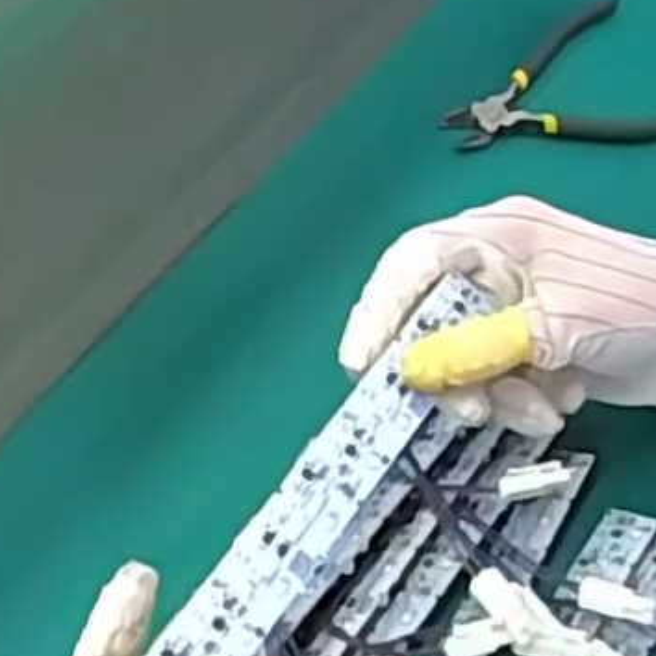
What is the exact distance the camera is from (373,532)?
18.16 inches

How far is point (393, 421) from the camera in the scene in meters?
0.40

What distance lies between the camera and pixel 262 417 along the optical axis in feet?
1.63

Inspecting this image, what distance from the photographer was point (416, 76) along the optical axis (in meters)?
0.58

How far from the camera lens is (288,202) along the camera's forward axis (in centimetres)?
52.9

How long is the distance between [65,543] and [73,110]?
0.766 feet

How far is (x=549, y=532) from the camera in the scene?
45.2 cm

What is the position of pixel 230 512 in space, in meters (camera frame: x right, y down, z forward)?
(-0.035, 0.069, 0.482)

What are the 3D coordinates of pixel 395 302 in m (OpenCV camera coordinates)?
(0.023, -0.009, 0.416)

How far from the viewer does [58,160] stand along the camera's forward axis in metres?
0.60

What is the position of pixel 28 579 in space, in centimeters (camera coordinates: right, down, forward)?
(-10.8, 9.1, 48.1)

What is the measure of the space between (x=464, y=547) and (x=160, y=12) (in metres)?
0.35

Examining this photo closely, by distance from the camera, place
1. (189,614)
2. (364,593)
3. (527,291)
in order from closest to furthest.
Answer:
(189,614), (527,291), (364,593)

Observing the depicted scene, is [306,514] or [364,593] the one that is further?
[364,593]

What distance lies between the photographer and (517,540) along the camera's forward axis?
0.45 meters

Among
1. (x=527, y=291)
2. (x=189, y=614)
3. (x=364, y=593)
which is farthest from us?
(x=364, y=593)

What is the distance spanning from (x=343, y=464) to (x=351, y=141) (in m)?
0.20

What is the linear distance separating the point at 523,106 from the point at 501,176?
1.64 inches

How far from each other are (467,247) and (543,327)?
0.137 ft

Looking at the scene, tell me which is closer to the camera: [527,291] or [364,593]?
[527,291]

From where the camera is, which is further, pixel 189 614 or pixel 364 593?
pixel 364 593

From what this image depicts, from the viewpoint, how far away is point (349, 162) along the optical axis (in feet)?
1.79

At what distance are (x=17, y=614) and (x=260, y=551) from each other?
14.5cm
